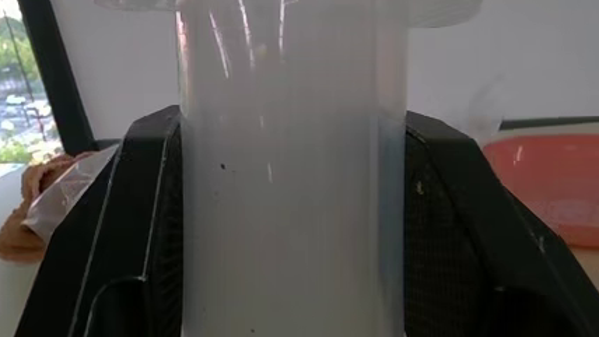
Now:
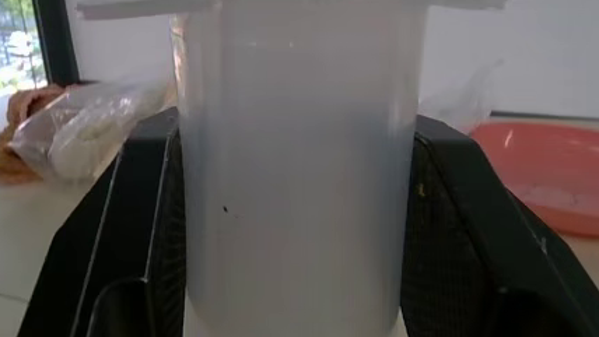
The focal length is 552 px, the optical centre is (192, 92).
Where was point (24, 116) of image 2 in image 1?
[37, 192]
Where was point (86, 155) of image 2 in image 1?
hidden
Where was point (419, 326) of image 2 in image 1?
on the gripper
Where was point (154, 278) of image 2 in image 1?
on the gripper
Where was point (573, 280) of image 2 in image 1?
on the gripper
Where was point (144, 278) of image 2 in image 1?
on the gripper
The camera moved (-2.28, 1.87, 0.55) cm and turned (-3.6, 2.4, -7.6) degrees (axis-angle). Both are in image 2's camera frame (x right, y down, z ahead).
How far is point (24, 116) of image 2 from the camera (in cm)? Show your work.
Same point in image 1: (37, 192)
Lens distortion: small
Corrected for the turn = (37, 192) rotated by (3.6, -2.4, 7.6) degrees = (3, 135)
Disparity in x = 3 − 24 = -21 px
Pixels from centre = 3 − 192 = -189 px
Depth = (focal length × move right − pixels from centre × move ahead) / disparity = (552 × (-2.28) − (-189) × 0.55) / (-21) = (-1258.56 − (-103.95)) / (-21) = -1154.61 / (-21) = 55.0 cm
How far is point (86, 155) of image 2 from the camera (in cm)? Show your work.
Same point in image 1: hidden, so can't triangulate
Depth ≈ 48.9 cm
